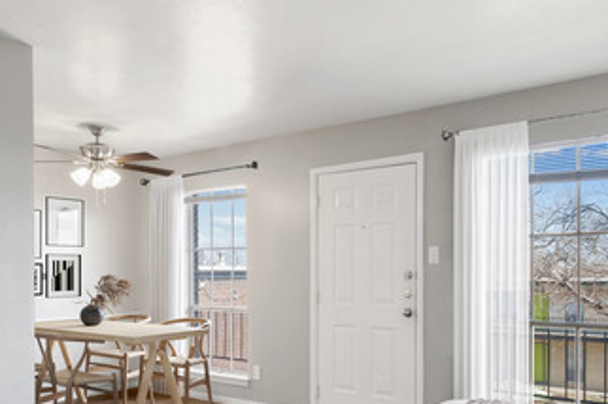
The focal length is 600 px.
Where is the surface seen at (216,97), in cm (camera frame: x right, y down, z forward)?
(-61, -72, 433)

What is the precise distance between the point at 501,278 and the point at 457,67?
1412 millimetres

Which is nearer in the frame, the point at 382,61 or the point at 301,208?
the point at 382,61

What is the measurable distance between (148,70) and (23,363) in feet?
6.12

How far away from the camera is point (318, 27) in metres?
3.12

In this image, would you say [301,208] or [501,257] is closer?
[501,257]

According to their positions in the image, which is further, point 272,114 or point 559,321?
point 272,114

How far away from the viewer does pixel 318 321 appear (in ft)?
16.6

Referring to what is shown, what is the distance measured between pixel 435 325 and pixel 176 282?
2.95 meters

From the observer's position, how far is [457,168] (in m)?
4.24

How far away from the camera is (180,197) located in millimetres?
6208

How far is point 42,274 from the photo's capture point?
5778 mm

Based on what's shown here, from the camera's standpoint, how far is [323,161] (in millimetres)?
5125

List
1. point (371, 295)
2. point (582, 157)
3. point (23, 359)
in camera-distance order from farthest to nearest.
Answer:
point (371, 295), point (582, 157), point (23, 359)

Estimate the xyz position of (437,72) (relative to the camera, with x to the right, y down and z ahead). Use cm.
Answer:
(83, -79, 375)

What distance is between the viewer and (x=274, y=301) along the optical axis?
538cm

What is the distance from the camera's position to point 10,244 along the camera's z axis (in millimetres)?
3224

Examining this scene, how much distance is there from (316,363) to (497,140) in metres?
2.38

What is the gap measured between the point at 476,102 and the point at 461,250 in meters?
1.05

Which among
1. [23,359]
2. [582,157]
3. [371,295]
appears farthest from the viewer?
[371,295]

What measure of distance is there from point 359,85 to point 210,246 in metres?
2.79

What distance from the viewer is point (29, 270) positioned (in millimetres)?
3287

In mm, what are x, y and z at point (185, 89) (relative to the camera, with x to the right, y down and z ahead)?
(-793, -745, 4163)
